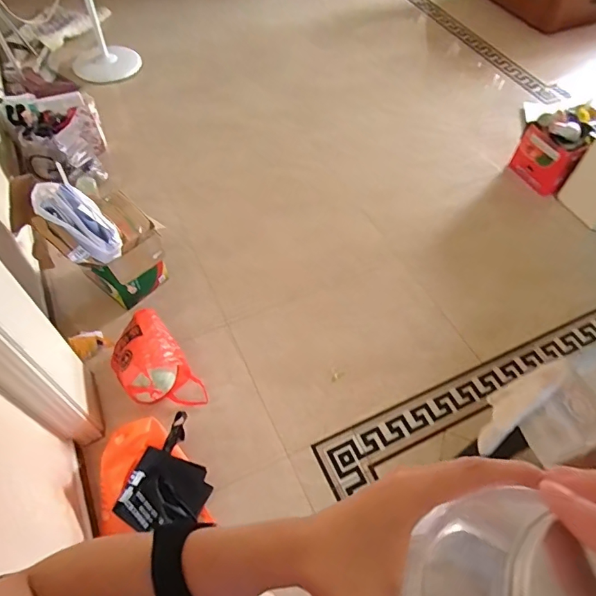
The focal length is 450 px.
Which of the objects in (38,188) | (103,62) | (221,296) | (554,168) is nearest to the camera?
(38,188)

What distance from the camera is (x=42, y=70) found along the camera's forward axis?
216.8 cm

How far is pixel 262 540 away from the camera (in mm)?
265

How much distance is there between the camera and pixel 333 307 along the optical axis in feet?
5.494

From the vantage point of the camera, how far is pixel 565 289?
1.723 metres

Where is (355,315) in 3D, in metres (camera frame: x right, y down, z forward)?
(0.211, 0.065, 1.655)

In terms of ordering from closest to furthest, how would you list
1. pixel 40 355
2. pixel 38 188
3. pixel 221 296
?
pixel 40 355 < pixel 38 188 < pixel 221 296

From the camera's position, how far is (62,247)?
135.2cm

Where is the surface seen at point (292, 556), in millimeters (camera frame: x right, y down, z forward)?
(-3, 146, 254)

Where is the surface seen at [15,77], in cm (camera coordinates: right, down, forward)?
(-141.2, -110.1, 225.2)

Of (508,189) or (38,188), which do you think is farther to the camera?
(508,189)

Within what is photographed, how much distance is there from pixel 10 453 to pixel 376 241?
4.778 feet

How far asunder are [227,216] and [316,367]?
2.691ft

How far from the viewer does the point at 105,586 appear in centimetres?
30.9

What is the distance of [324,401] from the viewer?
4.887ft

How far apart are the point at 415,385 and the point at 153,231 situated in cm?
101.2

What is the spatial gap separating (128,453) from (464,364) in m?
1.109

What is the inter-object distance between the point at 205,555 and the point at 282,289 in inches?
57.57

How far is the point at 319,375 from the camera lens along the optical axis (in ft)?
5.020

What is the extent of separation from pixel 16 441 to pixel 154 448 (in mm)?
344

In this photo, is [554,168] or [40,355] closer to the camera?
[40,355]

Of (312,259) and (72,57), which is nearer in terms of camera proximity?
(312,259)

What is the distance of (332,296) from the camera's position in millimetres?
1708
